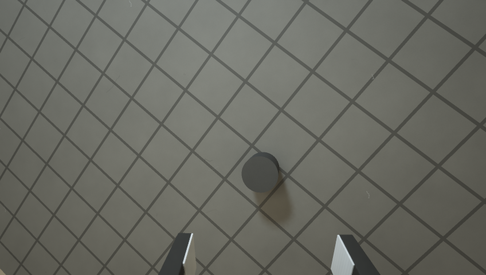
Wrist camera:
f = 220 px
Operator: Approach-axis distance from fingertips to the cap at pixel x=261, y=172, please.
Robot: Approx. 9.6 cm.
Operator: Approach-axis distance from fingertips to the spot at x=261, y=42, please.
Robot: Approx. 16.3 cm.
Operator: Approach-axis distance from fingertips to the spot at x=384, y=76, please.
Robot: Approx. 13.1 cm.
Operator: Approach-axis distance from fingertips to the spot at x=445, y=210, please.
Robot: Approx. 8.6 cm.
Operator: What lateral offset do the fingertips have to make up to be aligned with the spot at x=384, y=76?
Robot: Roughly 11.9 cm right.
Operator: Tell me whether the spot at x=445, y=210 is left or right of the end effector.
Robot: Pretty sure it's right.
